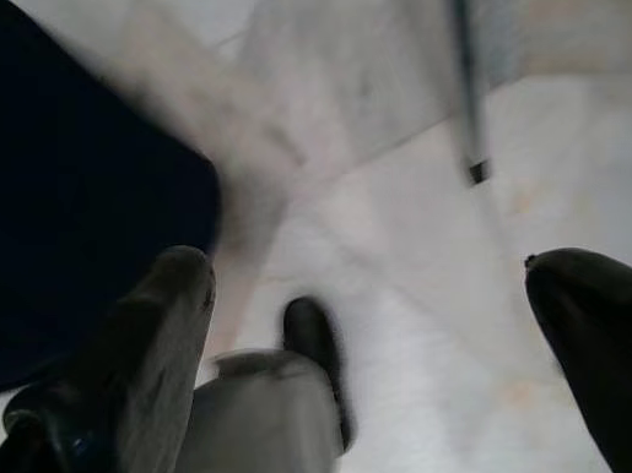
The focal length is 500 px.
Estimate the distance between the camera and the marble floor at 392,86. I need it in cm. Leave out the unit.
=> 60.3
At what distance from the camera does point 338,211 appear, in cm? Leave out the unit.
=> 60.8
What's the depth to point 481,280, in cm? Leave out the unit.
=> 59.0
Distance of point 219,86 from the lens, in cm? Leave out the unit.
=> 62.6
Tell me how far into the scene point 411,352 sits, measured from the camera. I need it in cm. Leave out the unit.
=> 59.8
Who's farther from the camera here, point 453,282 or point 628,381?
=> point 453,282
